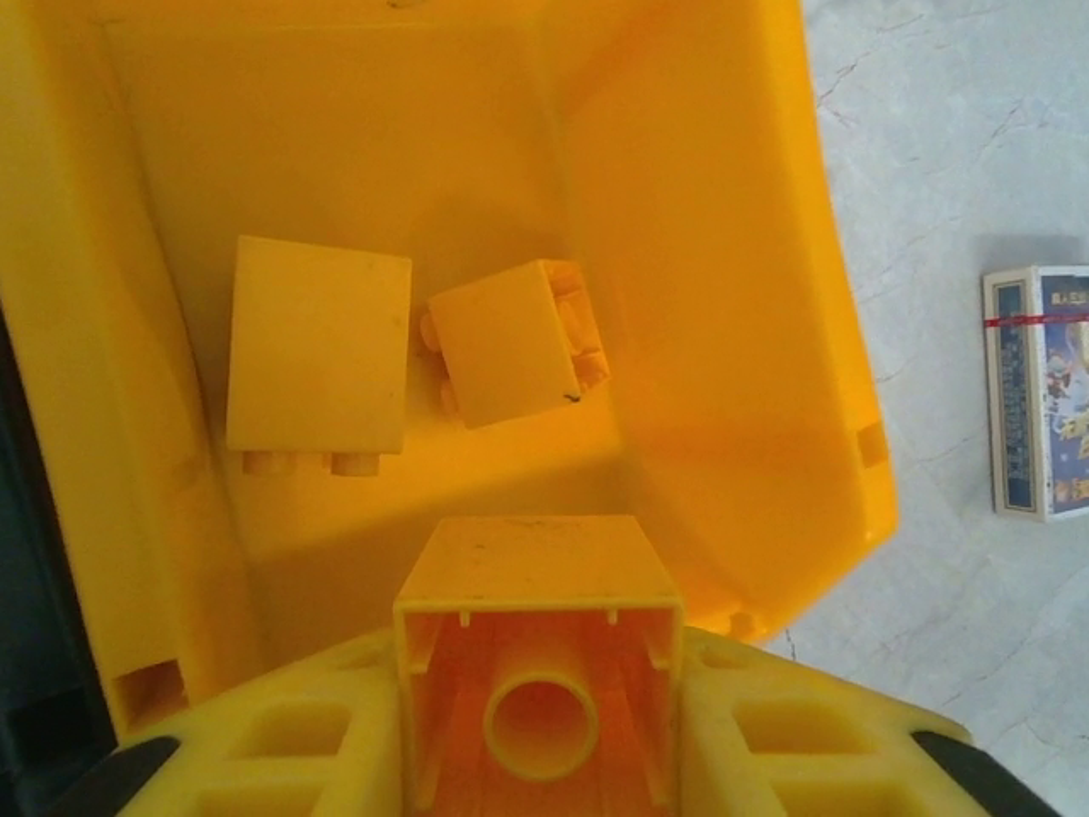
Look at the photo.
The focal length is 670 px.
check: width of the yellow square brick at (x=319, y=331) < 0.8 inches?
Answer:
no
